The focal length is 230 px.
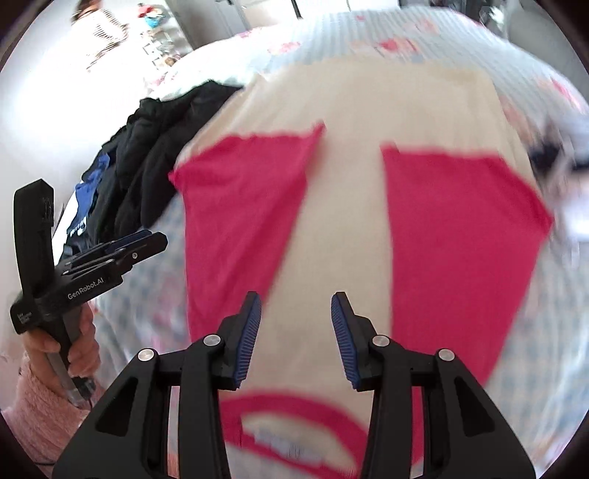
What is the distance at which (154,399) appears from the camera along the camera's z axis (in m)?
0.052

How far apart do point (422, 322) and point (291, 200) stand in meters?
0.177

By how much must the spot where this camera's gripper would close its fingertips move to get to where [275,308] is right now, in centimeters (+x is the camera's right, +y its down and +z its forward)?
(-1.7, 2.4, 6.9)

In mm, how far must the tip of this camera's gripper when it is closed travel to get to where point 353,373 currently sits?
60

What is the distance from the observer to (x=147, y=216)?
0.303 m

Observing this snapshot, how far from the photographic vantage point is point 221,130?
36.8 centimetres

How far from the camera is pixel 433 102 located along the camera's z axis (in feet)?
0.864

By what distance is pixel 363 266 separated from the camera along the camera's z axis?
0.192m

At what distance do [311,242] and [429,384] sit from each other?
0.547 feet

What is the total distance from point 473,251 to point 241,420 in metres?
0.261

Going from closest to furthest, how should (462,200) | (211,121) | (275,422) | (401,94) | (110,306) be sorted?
1. (275,422)
2. (462,200)
3. (110,306)
4. (401,94)
5. (211,121)

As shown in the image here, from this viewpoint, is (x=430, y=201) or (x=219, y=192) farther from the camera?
(x=219, y=192)

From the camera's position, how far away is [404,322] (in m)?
0.157

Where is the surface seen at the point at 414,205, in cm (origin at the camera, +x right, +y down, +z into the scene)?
(12.0, -3.5, 20.1)

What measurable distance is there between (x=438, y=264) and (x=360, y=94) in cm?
30.6

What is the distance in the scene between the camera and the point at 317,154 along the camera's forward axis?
26.9cm

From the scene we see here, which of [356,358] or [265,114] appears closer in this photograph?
[356,358]

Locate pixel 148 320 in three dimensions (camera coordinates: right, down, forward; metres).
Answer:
(-0.182, 0.099, 0.230)

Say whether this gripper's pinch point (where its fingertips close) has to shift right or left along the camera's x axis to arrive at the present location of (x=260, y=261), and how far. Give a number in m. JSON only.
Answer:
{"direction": "left", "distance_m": 0.034}

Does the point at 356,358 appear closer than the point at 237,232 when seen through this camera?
Yes

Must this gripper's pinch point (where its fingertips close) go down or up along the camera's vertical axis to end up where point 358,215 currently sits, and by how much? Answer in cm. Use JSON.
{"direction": "up", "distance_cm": 6.2}

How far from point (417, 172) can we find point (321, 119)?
16.5 cm

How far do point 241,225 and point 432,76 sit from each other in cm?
46.3

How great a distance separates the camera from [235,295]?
211 mm

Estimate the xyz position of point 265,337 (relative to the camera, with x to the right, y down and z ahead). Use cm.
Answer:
(-2.5, 8.5, 18.8)

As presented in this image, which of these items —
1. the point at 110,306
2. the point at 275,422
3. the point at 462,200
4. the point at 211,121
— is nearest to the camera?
the point at 275,422

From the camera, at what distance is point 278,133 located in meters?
0.313
